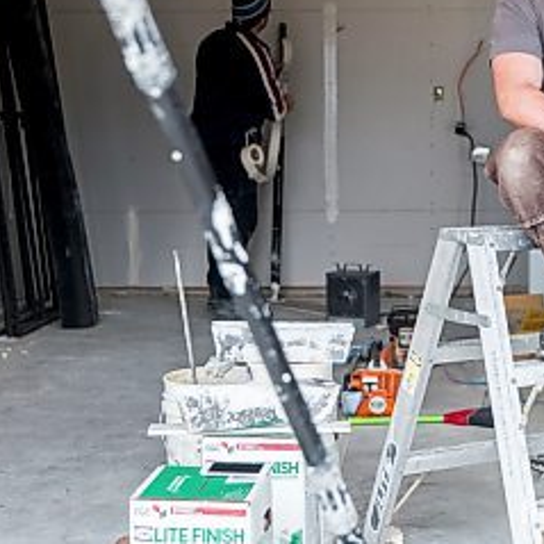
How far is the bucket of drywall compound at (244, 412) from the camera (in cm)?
241.8
